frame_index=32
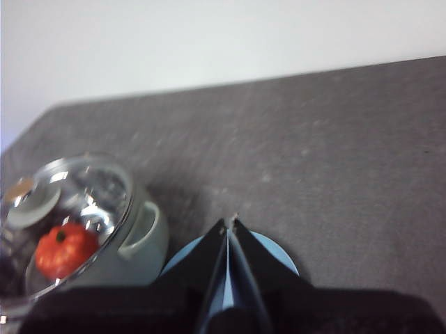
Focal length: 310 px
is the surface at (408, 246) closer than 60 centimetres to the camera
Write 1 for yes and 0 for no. 1
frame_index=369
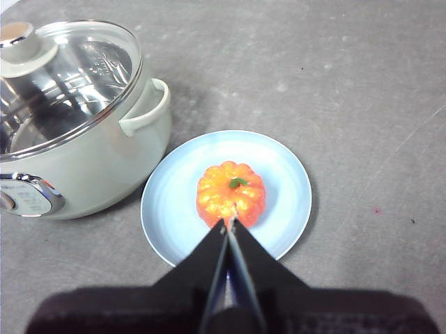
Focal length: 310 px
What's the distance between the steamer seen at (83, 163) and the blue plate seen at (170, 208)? Approx. 11.6 centimetres
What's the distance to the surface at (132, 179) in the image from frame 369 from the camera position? Approx. 37.3 centimetres
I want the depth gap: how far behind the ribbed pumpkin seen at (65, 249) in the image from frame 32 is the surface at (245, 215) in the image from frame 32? Approx. 9.4 centimetres
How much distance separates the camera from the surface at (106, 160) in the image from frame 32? Approx. 46.1 centimetres
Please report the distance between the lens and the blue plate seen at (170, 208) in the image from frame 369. Approx. 38.7 centimetres
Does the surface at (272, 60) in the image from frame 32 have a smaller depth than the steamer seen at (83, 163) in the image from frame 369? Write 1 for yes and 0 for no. 0
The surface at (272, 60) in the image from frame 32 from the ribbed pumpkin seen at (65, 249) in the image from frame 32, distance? Approx. 59.1 centimetres
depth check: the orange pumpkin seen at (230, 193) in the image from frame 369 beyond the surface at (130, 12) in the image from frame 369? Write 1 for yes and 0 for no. 0
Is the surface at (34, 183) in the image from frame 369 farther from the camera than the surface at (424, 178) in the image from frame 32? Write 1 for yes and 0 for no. 0
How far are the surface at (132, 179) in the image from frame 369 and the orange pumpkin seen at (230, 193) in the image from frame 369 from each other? Approx. 12.5 centimetres
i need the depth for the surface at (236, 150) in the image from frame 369 Approx. 42.5 centimetres
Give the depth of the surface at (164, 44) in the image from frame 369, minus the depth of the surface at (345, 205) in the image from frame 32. 15.6 centimetres
